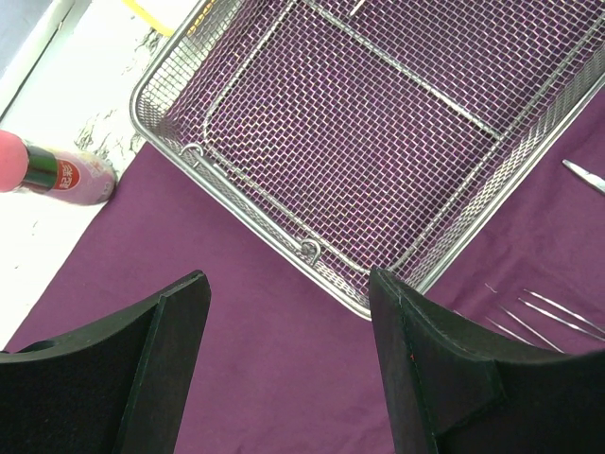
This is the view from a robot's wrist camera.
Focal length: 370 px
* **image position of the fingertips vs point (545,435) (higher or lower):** Higher
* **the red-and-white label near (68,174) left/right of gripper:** Left
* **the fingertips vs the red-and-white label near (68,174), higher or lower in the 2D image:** Lower
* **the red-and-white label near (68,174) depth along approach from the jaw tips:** 0.14m
